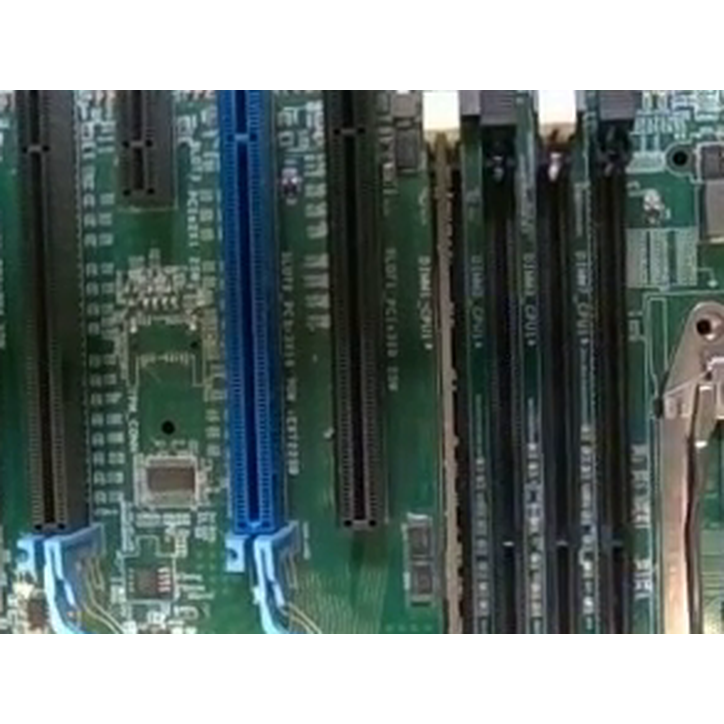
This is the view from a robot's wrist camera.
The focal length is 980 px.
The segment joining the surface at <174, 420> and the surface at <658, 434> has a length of 10 cm.
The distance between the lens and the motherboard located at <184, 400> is 20 cm.
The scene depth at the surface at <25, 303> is 20 cm.
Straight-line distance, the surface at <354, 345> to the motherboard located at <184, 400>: 4 cm.
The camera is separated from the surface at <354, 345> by 19 cm.
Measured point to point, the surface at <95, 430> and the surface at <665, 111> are 13 cm apart.
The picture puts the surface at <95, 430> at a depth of 20 cm.
